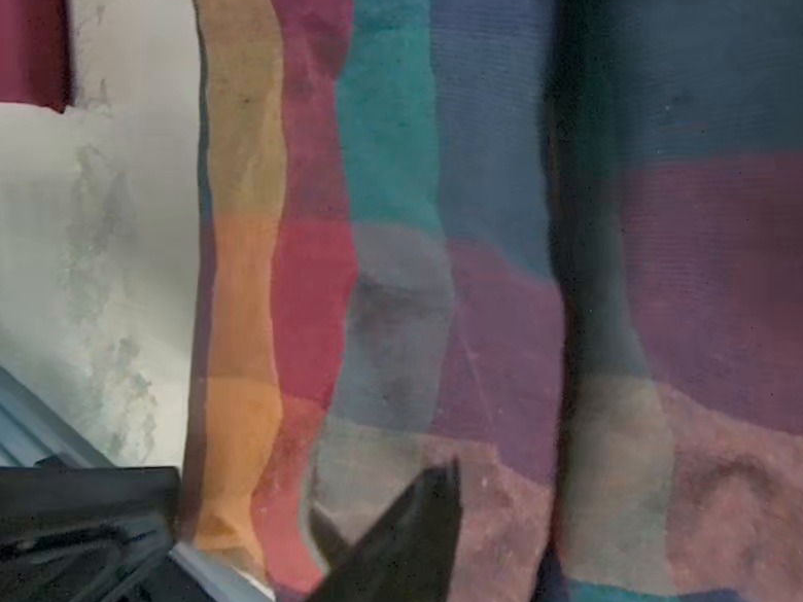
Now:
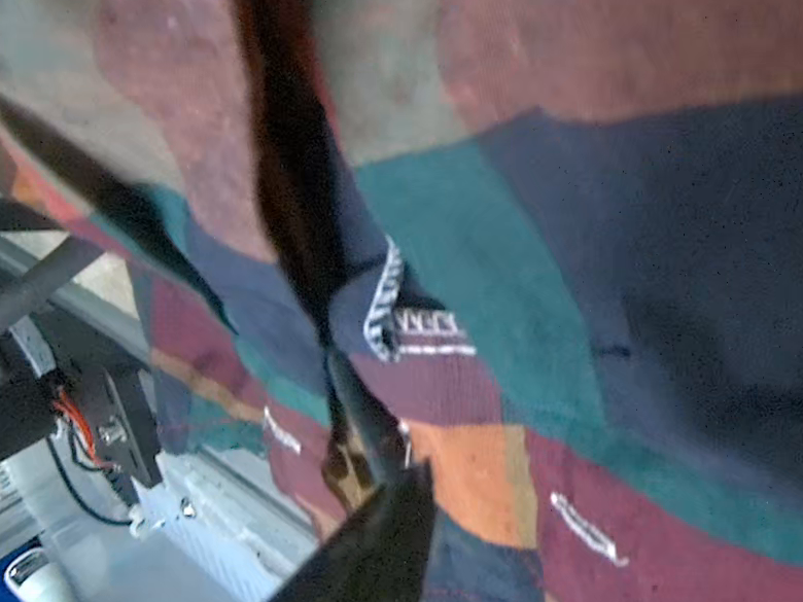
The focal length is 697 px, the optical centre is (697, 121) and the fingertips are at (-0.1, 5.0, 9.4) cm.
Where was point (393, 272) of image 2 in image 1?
out of view
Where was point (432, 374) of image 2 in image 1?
out of view
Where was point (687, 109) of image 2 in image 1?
out of view
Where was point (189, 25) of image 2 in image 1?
[498, 485]
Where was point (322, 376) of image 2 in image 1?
out of view
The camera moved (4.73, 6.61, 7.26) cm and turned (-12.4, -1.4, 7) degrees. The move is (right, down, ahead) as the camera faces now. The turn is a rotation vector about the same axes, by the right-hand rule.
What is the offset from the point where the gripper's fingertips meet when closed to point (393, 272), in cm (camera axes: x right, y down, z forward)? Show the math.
In image 1: out of view, so can't triangulate
Depth ≈ 14.0 cm
Right of the camera ≈ -6.1 cm
Down from the camera ≈ 2.8 cm
From the fingertips = (right, down, depth) - fingertips = (-6.1, 2.8, 14.0) - (-0.1, 5.0, 9.4) = (-6.0, -2.2, 4.6) cm
Between the fingers? no
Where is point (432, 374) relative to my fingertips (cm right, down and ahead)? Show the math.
In image 1: out of view, so can't triangulate
Depth ≈ 14.3 cm
Right of the camera ≈ -5.4 cm
Down from the camera ≈ 4.9 cm
From the fingertips = (right, down, depth) - fingertips = (-5.4, 4.9, 14.3) - (-0.1, 5.0, 9.4) = (-5.3, -0.1, 4.9) cm
Between the fingers? no
